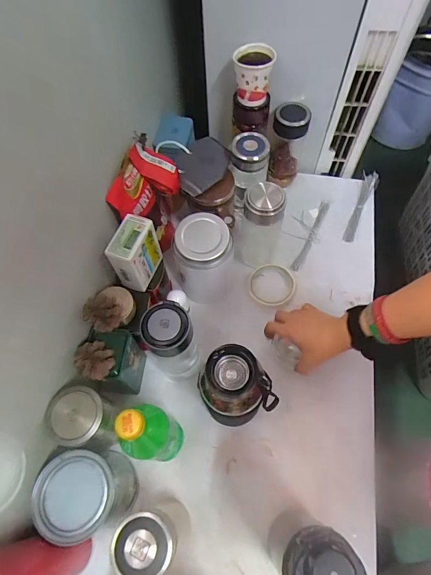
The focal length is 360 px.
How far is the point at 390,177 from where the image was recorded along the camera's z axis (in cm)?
133.4

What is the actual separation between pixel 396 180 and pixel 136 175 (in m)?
1.126

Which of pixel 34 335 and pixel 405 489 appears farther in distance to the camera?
pixel 405 489

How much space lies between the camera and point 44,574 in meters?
0.395

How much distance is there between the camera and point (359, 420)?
539mm

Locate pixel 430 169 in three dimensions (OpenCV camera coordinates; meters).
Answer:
(0.624, -0.342, 1.030)

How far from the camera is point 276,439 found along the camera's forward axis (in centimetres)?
55.7

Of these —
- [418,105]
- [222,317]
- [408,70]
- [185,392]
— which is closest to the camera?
[185,392]

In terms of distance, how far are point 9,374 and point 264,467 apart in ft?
1.295

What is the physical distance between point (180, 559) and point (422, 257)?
98.6cm

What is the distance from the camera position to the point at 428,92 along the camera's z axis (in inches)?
45.07

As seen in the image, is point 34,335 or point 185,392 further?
point 185,392

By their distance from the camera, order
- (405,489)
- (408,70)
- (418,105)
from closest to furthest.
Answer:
(405,489) → (408,70) → (418,105)

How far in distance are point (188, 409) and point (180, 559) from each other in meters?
0.195

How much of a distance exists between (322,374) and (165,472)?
28.3 cm

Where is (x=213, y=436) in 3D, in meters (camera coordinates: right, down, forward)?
(-0.002, 0.233, 0.564)

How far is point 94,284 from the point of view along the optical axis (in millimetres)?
545

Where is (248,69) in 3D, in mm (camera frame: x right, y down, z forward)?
(51, -334, 546)

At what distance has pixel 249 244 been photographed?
698 millimetres

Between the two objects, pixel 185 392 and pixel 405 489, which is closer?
pixel 185 392

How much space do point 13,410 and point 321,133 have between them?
28.18 inches

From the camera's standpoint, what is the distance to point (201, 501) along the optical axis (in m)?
0.525

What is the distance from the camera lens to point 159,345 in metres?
0.458
